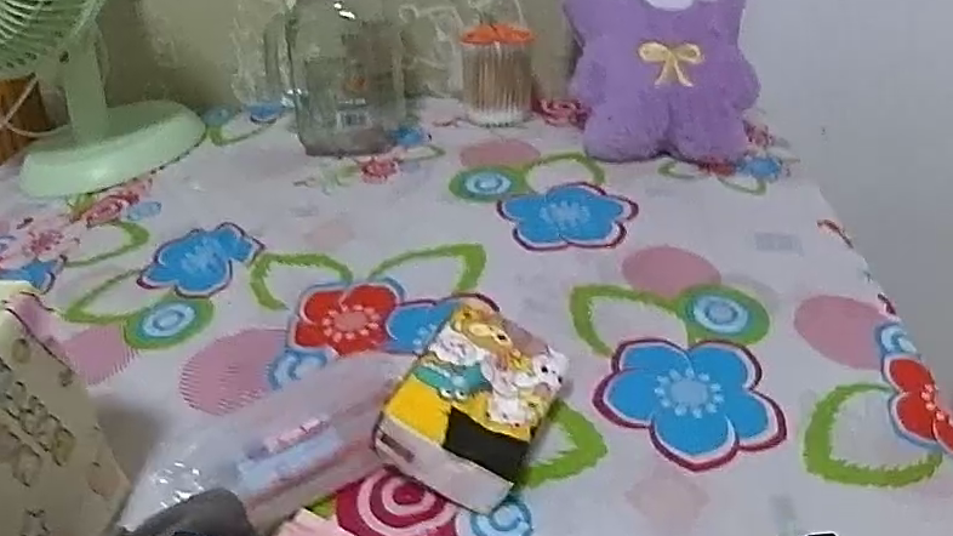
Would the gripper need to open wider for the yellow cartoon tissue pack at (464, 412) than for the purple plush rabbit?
No
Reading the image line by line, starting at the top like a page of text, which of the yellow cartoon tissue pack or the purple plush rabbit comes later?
The yellow cartoon tissue pack
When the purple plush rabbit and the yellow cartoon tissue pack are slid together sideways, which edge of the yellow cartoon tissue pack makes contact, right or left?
Right
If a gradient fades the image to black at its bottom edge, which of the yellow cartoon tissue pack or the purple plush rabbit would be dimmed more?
The yellow cartoon tissue pack
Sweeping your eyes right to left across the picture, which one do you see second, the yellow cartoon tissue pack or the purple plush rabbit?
The yellow cartoon tissue pack
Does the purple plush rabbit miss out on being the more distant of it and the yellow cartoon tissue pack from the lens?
No
